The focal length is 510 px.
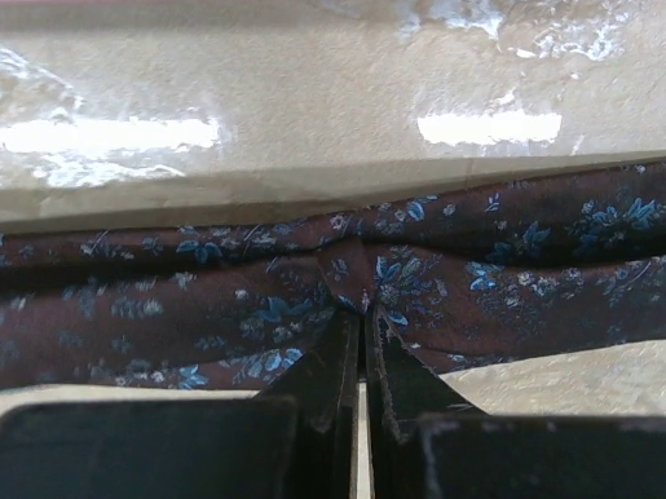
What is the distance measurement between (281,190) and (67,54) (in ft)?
0.22

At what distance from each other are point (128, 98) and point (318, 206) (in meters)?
0.06

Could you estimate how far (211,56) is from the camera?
5.57 inches

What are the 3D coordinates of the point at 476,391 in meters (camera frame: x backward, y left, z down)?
(-0.199, -0.057, 0.056)

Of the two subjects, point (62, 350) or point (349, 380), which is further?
point (62, 350)

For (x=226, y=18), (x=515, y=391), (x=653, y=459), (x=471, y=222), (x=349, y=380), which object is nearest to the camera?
(x=653, y=459)

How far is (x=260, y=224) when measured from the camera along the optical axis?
6.51 inches

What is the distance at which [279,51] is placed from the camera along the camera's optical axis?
14.0cm

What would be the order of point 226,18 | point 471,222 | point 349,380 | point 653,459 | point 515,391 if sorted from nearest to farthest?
1. point 653,459
2. point 349,380
3. point 226,18
4. point 471,222
5. point 515,391

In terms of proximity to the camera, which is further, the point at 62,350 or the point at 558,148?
the point at 62,350

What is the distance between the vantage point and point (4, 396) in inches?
8.16

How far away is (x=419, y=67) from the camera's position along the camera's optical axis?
14.1cm

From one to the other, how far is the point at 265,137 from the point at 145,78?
0.04m

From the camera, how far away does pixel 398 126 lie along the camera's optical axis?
149 millimetres

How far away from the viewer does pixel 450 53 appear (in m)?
0.14

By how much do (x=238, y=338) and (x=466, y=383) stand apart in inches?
3.58

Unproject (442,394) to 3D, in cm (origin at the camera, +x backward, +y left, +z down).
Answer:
(-8.3, -1.8, 2.4)

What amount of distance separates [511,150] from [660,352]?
107 millimetres

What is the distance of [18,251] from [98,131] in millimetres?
49

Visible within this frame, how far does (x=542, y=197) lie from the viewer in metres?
0.15

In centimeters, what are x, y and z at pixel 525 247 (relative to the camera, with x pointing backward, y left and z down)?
(-16.0, -6.2, -0.1)

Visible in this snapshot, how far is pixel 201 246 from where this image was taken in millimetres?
162

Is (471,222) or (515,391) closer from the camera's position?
(471,222)
